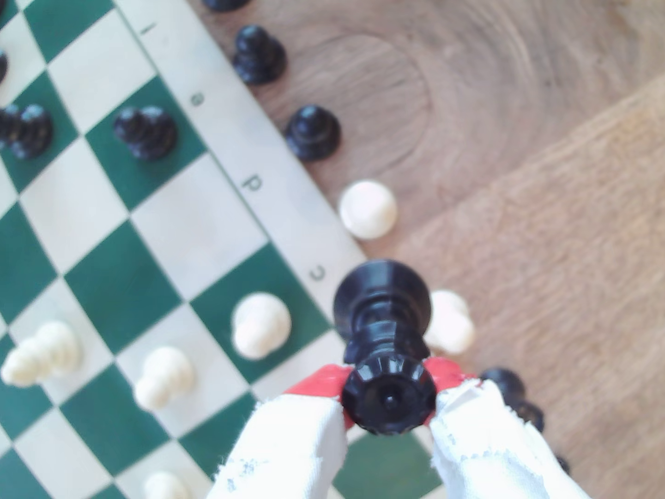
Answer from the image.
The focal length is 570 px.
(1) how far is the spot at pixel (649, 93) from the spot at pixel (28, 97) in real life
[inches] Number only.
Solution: 9.9
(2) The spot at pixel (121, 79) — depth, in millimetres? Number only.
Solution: 189
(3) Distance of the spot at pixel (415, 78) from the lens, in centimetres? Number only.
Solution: 19.1
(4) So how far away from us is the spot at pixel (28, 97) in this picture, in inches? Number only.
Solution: 7.4
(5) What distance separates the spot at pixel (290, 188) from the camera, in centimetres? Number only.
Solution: 19.1
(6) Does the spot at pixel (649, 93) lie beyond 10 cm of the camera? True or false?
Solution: true
